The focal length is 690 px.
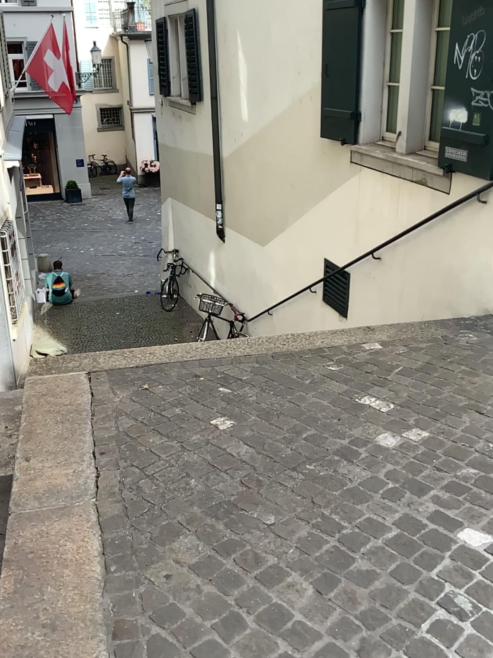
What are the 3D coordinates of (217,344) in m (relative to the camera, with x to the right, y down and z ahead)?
(-0.18, 0.10, 4.19)

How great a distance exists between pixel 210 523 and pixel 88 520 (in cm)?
45

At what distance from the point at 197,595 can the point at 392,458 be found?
1.08 m

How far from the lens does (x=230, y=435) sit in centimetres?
310

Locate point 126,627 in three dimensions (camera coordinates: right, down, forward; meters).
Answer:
(-0.35, 0.87, 2.03)

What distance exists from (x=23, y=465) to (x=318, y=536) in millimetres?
1324

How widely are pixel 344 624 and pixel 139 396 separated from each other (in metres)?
1.79

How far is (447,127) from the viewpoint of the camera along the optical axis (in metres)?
4.62

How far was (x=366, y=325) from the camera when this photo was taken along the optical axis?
456cm

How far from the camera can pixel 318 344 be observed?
4.11m

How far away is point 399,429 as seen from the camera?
3101mm

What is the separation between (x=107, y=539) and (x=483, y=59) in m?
3.62

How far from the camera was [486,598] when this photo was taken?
211 centimetres

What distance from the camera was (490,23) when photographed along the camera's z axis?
4.17m

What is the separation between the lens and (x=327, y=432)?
10.1 ft

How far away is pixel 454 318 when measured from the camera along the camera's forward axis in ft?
14.7

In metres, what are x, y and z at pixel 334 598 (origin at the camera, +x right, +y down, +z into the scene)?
(0.27, 0.82, 2.12)
